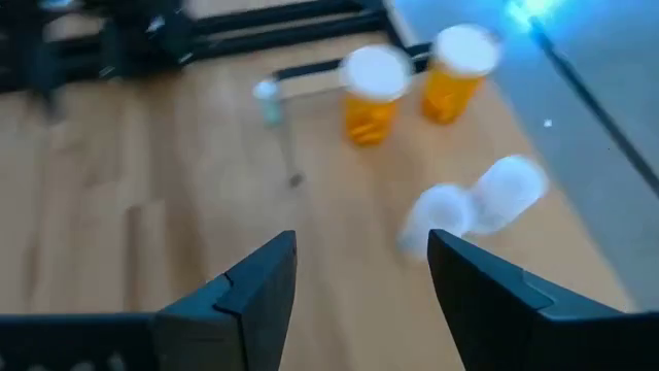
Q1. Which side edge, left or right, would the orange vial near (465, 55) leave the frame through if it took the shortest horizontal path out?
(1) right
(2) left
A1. (1) right

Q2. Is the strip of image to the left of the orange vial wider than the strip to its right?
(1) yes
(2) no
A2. (1) yes

